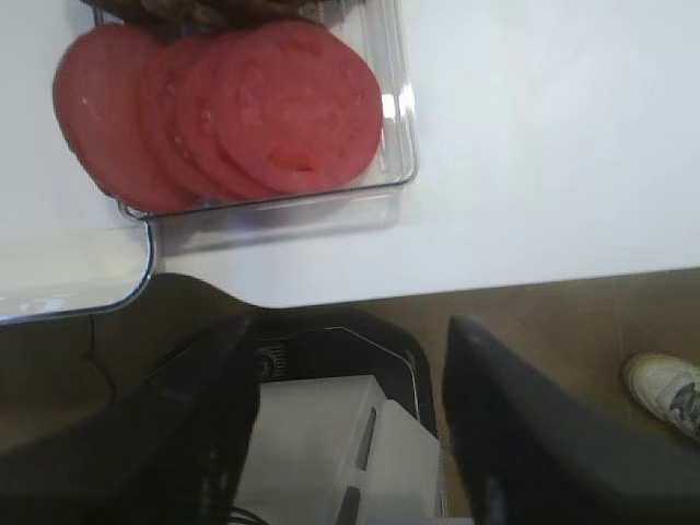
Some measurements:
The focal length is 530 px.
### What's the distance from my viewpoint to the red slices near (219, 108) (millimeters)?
About 235 mm

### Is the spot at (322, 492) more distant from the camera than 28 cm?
Yes

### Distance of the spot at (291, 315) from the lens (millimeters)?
About 1005 mm

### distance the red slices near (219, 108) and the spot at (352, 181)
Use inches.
About 2.6 in

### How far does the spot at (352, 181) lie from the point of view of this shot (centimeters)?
About 25.0 cm

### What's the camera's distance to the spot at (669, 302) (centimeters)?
About 106.1 cm

